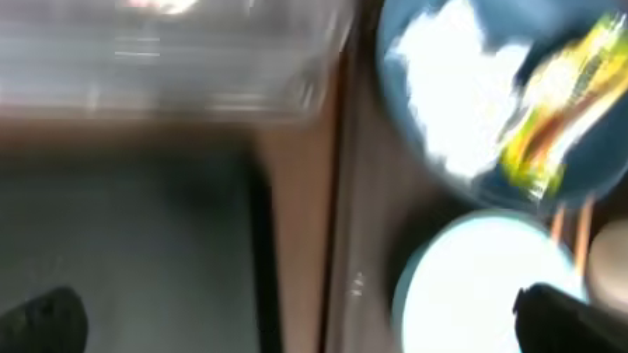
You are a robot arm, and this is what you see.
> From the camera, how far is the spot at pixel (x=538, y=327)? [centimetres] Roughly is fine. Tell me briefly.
Estimated at 9cm.
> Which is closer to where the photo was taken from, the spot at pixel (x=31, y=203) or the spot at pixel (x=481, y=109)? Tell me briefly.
The spot at pixel (x=31, y=203), by the look of it.
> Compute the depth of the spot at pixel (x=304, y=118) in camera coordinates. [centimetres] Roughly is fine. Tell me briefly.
Maybe 31cm.
